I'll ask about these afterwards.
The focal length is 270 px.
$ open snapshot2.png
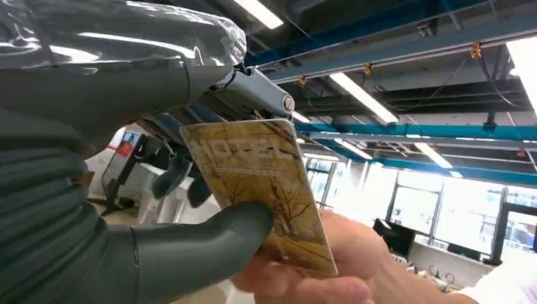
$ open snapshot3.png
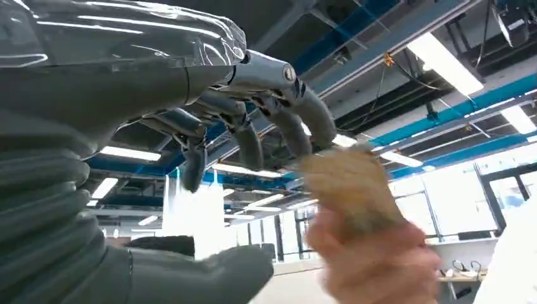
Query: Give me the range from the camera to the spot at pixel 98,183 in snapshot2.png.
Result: 1.48 metres.
